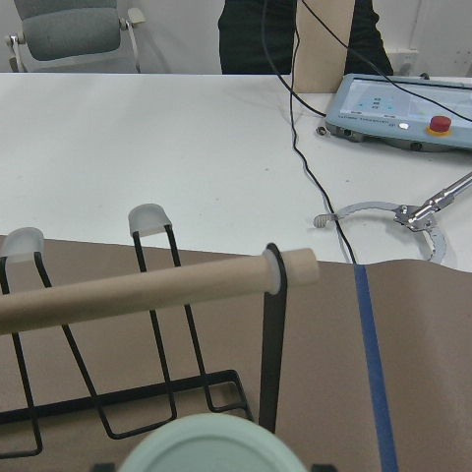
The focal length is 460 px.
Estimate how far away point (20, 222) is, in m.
0.667
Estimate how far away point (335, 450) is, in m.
0.290
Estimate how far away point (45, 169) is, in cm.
77.7
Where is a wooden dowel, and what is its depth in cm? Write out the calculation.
Pixel: (241, 275)
Edge pixels: (66, 285), (72, 321)
Span in pixels = sqrt((72 - 66)^2 + (321 - 285)^2) = 36 px
Real span ≈ 1.3 cm
Distance = focal length * real span / span in pixels = 460 * 1.3 / 36 = 16.6 cm
